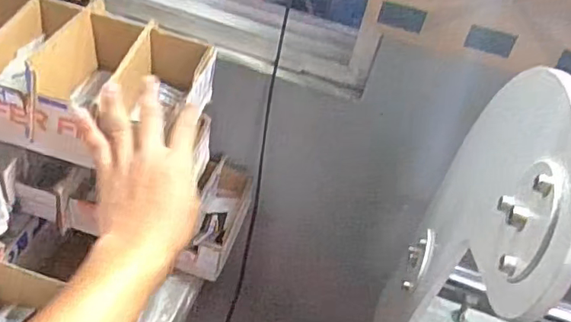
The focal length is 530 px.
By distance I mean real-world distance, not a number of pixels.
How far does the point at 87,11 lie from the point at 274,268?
0.573 m

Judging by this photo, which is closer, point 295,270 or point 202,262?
point 202,262

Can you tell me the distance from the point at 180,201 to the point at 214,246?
287 mm

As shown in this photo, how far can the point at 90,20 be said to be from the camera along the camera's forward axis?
0.605 meters

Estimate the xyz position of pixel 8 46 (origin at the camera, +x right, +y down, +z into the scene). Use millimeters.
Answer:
(-300, -124, 573)

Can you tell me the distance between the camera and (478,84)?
0.635 metres

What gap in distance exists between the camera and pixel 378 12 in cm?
61.4

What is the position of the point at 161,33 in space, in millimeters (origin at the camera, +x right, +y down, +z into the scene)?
(-142, -145, 604)

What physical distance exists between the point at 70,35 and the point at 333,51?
364mm

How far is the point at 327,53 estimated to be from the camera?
771mm

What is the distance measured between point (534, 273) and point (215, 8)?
0.608m

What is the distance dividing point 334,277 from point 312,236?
8.2 centimetres

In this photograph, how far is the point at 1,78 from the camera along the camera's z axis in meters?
0.560

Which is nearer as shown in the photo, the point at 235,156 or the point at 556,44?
the point at 556,44

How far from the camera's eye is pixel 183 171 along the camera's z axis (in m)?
0.444

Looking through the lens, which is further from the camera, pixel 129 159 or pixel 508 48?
pixel 508 48

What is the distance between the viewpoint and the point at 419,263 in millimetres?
617

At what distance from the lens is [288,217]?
95.7 centimetres

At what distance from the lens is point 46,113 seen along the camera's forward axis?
0.519 metres

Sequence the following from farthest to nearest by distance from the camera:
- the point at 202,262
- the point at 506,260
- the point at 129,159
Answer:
the point at 202,262
the point at 129,159
the point at 506,260

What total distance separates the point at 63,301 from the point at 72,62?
0.313 metres

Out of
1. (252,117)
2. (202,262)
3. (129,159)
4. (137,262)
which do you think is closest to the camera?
(137,262)

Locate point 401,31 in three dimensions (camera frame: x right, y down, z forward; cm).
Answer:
(13.8, -15.3, 62.6)
